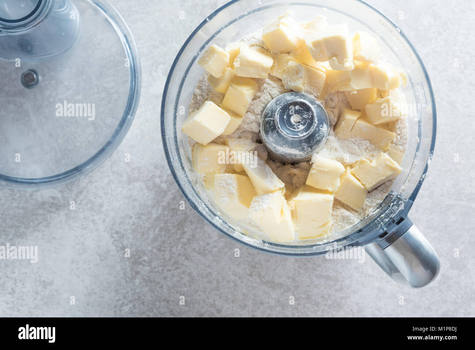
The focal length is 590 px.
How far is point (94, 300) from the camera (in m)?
0.459
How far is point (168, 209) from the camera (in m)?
0.452
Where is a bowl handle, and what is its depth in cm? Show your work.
Pixel: (406, 256)
Endpoints: (371, 243), (436, 275)
Size in pixels = sqrt((436 - 371)^2 + (275 - 243)^2) = 72 px
True size: about 4.6 cm
Distance = focal length * true size / size in pixels = 590 * 4.6 / 72 = 37.7 cm
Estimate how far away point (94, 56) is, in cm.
43.2
